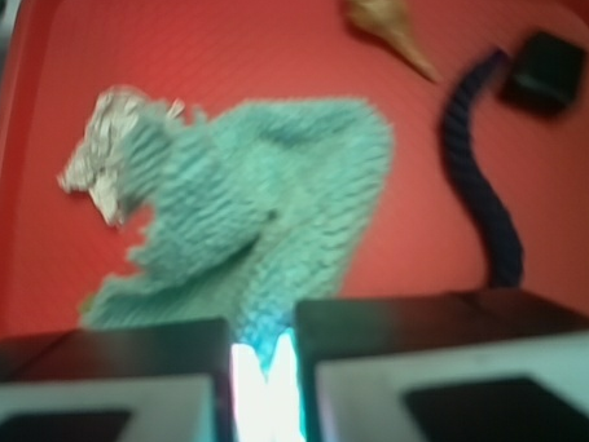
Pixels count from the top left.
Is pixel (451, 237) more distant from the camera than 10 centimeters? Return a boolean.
True

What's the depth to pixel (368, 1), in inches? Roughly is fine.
10 inches.

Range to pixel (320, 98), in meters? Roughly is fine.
0.26 meters.

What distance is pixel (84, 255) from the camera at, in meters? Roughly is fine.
0.24 meters.

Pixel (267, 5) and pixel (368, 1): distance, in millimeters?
63 millimeters.

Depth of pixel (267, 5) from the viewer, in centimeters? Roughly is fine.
26 centimeters.

